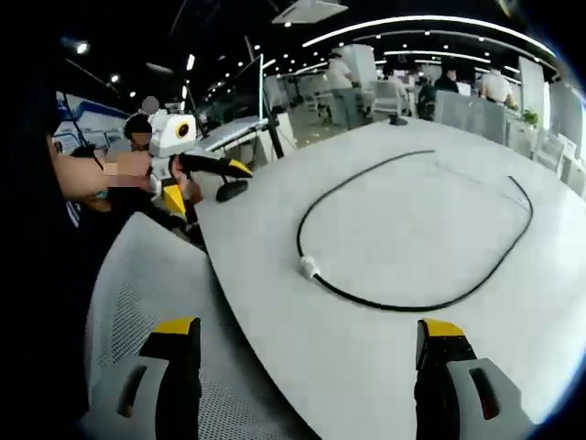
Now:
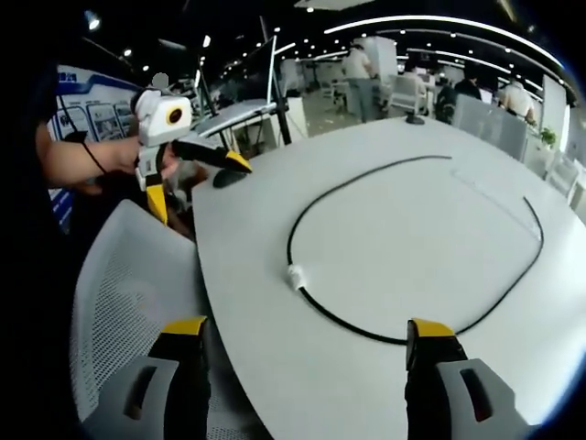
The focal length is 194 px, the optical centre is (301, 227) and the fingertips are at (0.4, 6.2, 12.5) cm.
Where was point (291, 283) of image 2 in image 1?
[305, 272]
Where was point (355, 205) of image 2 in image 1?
[354, 200]
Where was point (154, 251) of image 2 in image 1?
[168, 259]
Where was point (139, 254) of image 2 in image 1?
[154, 261]
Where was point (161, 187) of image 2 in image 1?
[178, 187]
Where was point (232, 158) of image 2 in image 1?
[234, 166]
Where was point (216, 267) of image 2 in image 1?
[230, 269]
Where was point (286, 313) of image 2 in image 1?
[304, 299]
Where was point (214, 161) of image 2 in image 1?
[219, 171]
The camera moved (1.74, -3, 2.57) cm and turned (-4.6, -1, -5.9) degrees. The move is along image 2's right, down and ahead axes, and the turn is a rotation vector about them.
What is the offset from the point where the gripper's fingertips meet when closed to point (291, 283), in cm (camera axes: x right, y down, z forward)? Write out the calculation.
Match in image 1: (305, 272)
Lens distortion: small
Without the rotation = (305, 272) rotated by (4.6, 1, 5.9) degrees = (305, 256)
Shift in y = 256 - 283 = -27 px
Pixels from centre = 256 - 227 = 29 px
Depth = (focal length × move down - pixels from centre × move ahead) / shift = (194 × (-3) - 29 × 2.57) / (-27) = (-582 - 74.53) / (-27) = -656.53 / (-27) = 24.3 cm
Right of the camera ≈ -1.4 cm
Down from the camera ≈ 7.1 cm
From the fingertips = (right, down, depth) - fingertips = (-1.4, 7.1, 24.3) - (0.4, 6.2, 12.5) = (-1.8, 0.9, 11.8) cm
Between the fingers? no
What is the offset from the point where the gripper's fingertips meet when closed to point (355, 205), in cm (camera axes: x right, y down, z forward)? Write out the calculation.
Match in image 1: (354, 200)
Lens distortion: small
Without the rotation = (354, 200) rotated by (4.6, 1, 5.9) degrees = (362, 190)
Shift in y = 190 - 205 = -15 px
Pixels from centre = 190 - 227 = -37 px
Depth = (focal length × move down - pixels from centre × move ahead) / shift = (194 × (-3) - (-37) × 2.57) / (-15) = (-582 - (-95.09)) / (-15) = -486.91 / (-15) = 32.5 cm
Right of the camera ≈ 9.3 cm
Down from the camera ≈ -3.8 cm
From the fingertips = (right, down, depth) - fingertips = (9.3, -3.8, 32.5) - (0.4, 6.2, 12.5) = (8.9, -10.0, 20.0) cm
Between the fingers? no
